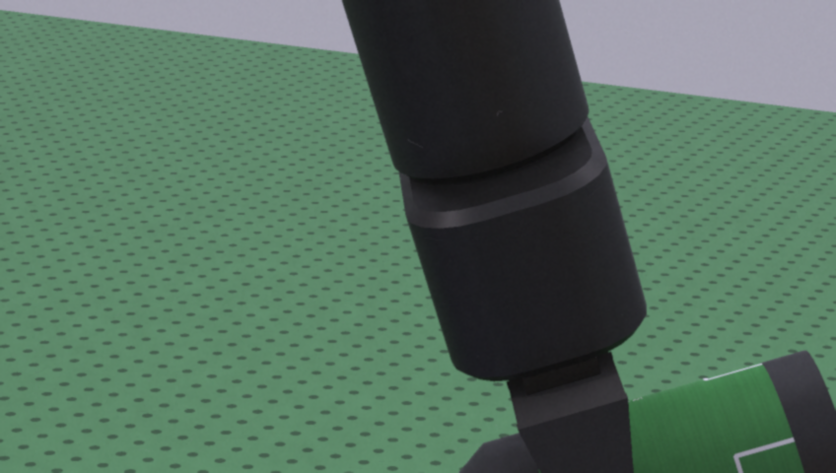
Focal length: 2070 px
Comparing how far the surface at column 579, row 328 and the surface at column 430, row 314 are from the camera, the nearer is the surface at column 579, row 328.
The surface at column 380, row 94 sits 24 inches from the camera.
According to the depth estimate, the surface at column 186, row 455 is 115 inches from the camera.
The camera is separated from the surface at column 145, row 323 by 135 inches.
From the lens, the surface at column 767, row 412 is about 25 inches away.
